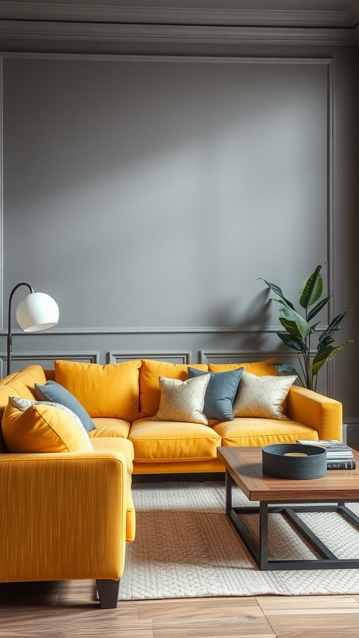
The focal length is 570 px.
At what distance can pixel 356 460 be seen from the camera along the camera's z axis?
111 inches

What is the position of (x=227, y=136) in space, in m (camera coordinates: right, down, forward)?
(0.40, -1.50, 4.68)

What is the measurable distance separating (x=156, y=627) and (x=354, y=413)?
3.21m

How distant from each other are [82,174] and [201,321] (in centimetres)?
152

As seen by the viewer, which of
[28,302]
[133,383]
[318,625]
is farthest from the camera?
[133,383]

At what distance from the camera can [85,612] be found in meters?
2.10

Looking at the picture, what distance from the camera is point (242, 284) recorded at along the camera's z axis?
468cm

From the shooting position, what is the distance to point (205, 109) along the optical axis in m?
4.66

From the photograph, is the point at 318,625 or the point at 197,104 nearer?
the point at 318,625

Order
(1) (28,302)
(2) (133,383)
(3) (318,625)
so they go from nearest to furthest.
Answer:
(3) (318,625), (1) (28,302), (2) (133,383)

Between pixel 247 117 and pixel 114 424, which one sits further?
pixel 247 117

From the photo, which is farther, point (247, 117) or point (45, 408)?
point (247, 117)

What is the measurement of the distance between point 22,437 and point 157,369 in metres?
2.02

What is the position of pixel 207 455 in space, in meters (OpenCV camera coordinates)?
(0.17, 0.84, 3.51)

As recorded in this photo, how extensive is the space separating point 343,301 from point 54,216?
2.47 metres

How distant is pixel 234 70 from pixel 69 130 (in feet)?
4.71

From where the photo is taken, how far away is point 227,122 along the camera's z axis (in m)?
4.68

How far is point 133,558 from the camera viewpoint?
101 inches

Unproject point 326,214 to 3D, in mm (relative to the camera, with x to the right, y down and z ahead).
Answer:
(1231, -872, 4773)

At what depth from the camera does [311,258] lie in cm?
475

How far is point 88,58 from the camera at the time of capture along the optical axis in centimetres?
456

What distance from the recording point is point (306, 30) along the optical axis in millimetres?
4707

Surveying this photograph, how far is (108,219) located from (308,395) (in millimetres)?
2089
